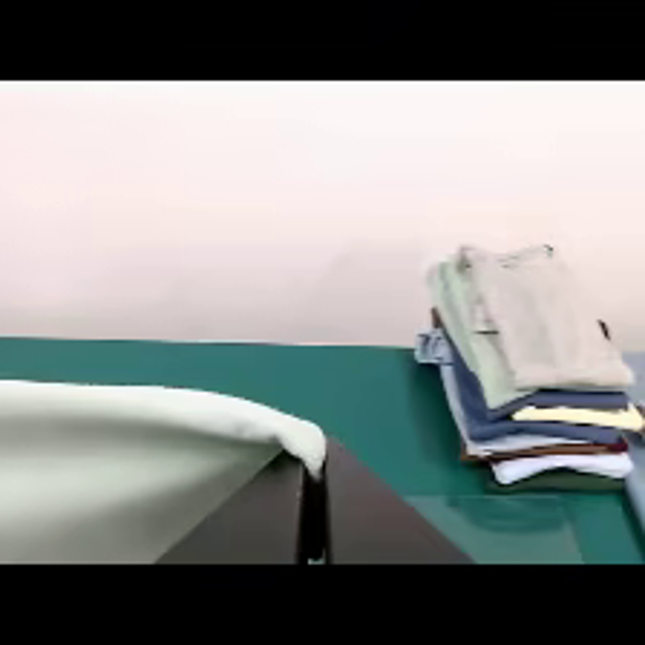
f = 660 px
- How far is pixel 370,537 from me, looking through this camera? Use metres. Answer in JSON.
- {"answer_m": 0.115}
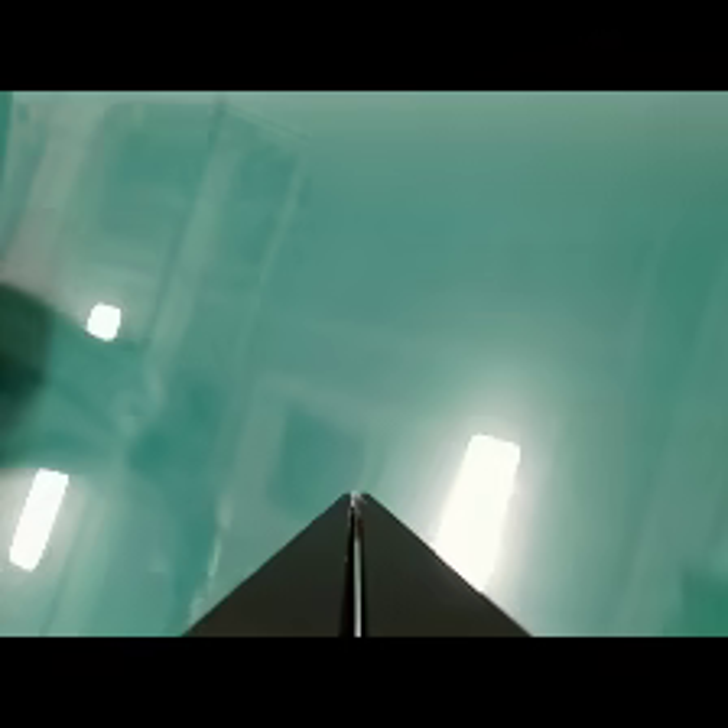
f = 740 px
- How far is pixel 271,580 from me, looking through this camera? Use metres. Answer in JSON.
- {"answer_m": 0.120}
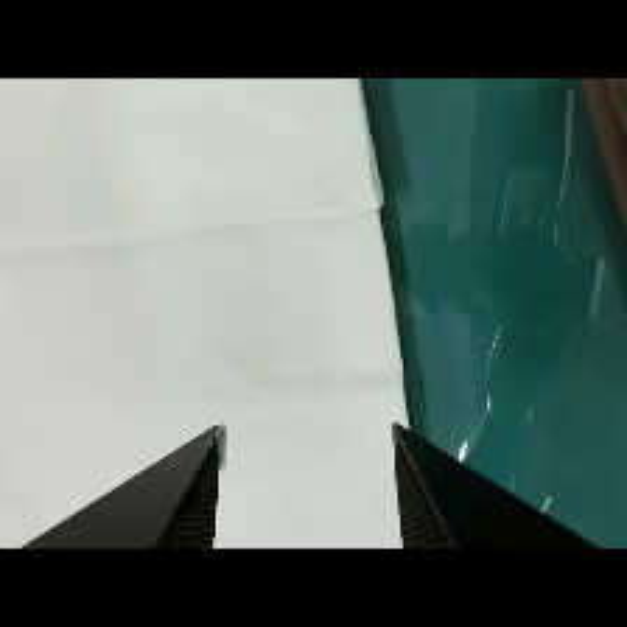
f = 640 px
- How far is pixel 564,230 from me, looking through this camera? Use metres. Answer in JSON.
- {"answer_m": 0.225}
